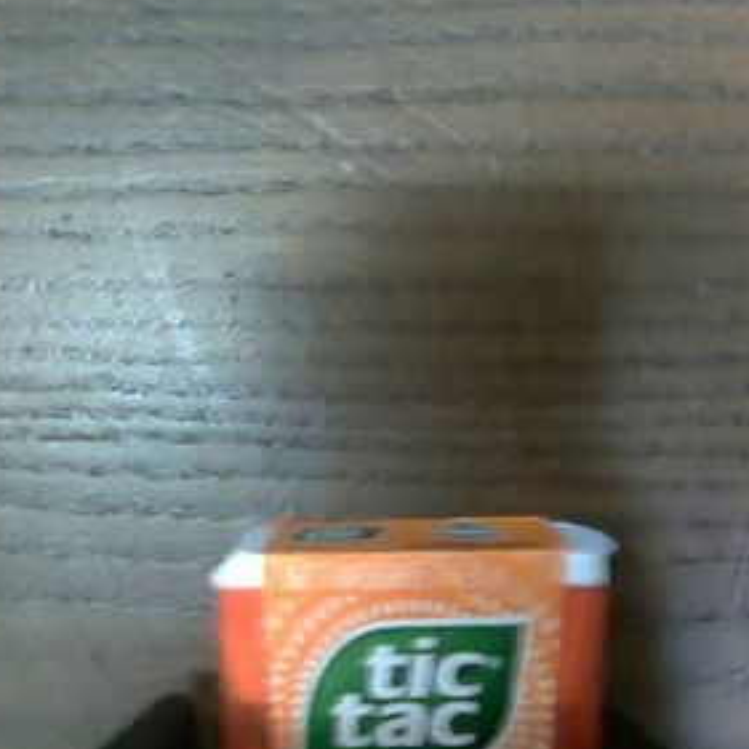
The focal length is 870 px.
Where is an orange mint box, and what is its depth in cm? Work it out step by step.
Position in the image: (409, 627)
Endpoints: (222, 717), (598, 717)
Apparent size = 598 - 222 = 376 px
True size: about 3.4 cm
Distance = focal length * true size / apparent size = 870 * 3.4 / 376 = 7.9 cm
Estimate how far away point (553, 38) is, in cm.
8.9
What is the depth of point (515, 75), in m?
0.090
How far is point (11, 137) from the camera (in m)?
0.090
